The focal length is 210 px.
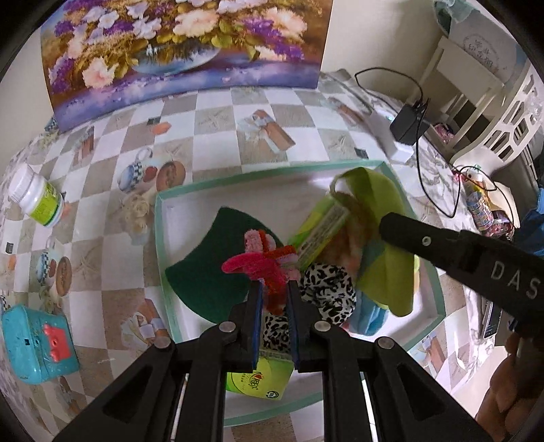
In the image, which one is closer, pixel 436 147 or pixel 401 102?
pixel 436 147

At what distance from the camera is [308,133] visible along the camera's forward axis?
0.289 metres

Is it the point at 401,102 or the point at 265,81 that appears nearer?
the point at 265,81

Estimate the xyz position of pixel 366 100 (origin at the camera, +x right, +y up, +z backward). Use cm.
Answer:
(21.7, 30.4, -36.8)

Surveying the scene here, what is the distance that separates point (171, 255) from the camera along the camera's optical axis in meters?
0.196

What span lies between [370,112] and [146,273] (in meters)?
0.485

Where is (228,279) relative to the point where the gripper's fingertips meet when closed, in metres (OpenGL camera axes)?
(-0.035, -0.003, -0.038)

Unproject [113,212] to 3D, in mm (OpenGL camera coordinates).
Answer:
(-199, 27, -207)

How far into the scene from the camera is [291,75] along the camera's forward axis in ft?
1.069

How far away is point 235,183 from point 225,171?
3.8 centimetres

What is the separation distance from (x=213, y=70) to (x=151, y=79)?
119 mm

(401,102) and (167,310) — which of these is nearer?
(167,310)

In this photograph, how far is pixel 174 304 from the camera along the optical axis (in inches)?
6.79

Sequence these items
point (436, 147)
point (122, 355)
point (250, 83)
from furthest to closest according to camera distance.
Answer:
point (436, 147) → point (250, 83) → point (122, 355)

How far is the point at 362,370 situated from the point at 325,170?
228mm

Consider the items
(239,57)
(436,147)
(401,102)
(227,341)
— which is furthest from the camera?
(401,102)

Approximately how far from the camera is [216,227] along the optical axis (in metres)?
0.183

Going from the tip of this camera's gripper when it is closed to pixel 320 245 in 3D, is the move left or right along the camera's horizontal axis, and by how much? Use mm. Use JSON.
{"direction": "right", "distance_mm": 40}

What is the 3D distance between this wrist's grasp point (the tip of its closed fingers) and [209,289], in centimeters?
6.1

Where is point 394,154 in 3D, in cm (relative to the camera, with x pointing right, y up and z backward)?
(21.4, 13.7, -29.6)

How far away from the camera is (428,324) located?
0.192 metres

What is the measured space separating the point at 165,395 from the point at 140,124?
0.373 metres

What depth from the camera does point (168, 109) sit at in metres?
0.282

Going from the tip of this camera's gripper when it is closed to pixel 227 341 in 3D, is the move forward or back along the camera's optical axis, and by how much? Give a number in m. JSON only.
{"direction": "back", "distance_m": 0.059}

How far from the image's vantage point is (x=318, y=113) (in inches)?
12.41

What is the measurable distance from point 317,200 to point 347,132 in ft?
0.536

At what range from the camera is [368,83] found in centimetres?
41.7
